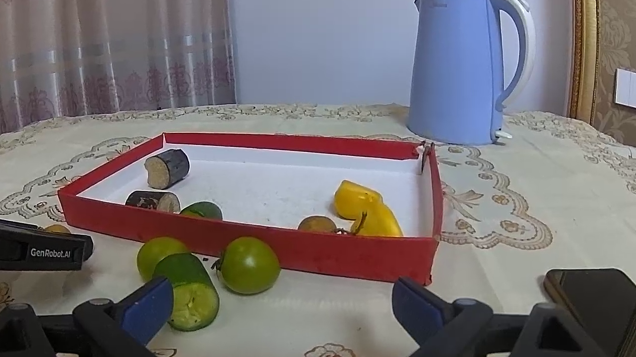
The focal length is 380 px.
Is it untrue that the pale blue electric kettle is not right of the round green fruit located at (248, 264)?
Answer:
Yes.
A horizontal scan of the image sees the round green fruit located at (248, 264) before the pale blue electric kettle. At which edge, left or right, does the scan finish?
Answer:
Right.
A scan reads the image's pixels row by row starting from the bottom. Which does it reach first, the round green fruit located at (248, 264) or the pale blue electric kettle?
Answer:
The round green fruit.
